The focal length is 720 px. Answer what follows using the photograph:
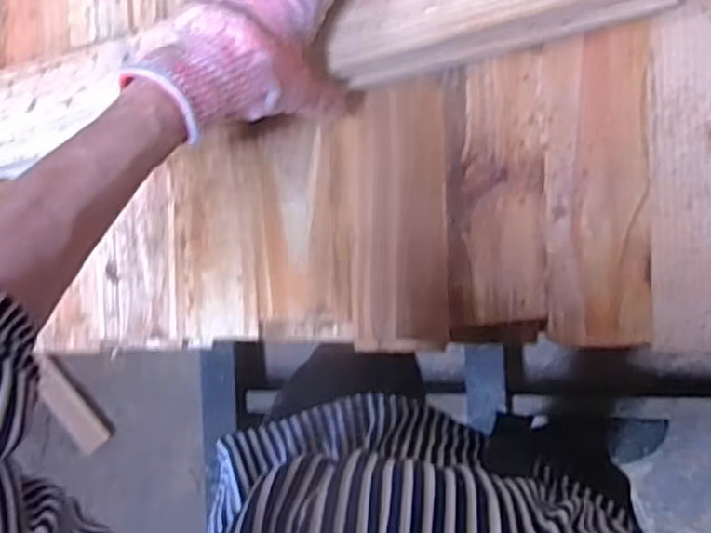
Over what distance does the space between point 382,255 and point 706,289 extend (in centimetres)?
23.0

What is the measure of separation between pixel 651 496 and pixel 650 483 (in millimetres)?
25

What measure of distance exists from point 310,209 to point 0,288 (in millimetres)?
244

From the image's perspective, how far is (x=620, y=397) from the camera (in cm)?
128.3

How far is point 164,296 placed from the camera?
0.553 metres

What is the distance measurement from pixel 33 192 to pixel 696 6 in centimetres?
45.3

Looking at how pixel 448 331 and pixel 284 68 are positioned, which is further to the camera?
pixel 448 331

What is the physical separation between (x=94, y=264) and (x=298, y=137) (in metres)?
0.188

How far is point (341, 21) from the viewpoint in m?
0.475

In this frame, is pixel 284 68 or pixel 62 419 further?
pixel 62 419

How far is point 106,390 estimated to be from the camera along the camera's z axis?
54.78 inches

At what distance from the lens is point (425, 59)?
490mm

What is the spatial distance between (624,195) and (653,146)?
0.131ft

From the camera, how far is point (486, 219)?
52.9cm

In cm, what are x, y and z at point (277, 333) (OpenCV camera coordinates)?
(-6.3, 5.4, 58.8)

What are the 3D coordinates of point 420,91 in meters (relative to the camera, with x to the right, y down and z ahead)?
(0.047, -0.129, 0.523)

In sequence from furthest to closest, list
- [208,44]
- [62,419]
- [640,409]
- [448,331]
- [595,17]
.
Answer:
1. [62,419]
2. [640,409]
3. [448,331]
4. [595,17]
5. [208,44]

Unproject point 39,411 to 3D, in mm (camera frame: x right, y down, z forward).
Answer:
(-639, 293, 1454)

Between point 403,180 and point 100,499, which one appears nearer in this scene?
point 403,180

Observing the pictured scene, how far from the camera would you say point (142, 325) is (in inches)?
22.09

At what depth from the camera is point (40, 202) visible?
363 mm

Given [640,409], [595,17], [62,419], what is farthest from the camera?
[62,419]

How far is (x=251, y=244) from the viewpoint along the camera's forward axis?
544 millimetres
